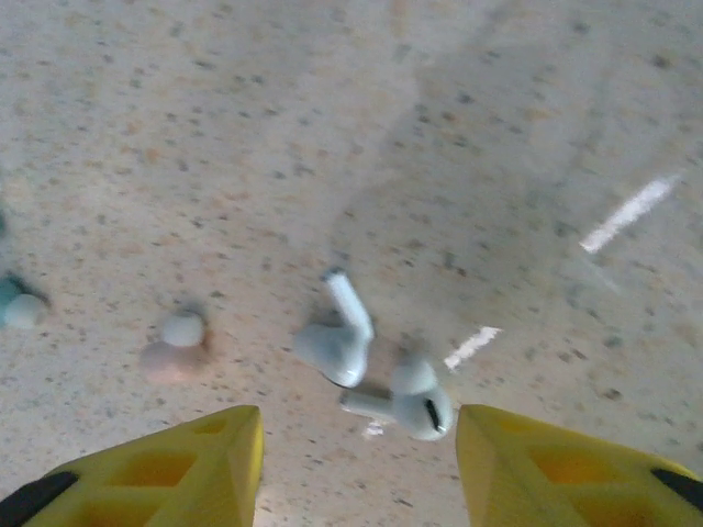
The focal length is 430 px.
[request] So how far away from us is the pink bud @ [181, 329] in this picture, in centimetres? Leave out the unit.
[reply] 13.0
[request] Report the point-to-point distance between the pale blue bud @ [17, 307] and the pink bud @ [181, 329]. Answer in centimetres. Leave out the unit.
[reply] 6.5
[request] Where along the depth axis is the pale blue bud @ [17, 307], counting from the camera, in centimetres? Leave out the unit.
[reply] 14.5
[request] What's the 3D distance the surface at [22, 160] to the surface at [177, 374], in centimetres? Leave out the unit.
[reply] 8.3
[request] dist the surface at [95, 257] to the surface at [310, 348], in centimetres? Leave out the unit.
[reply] 7.9
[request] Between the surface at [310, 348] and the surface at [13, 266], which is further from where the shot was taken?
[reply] surface at [13, 266]
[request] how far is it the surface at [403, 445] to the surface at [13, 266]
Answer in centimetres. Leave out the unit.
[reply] 14.8
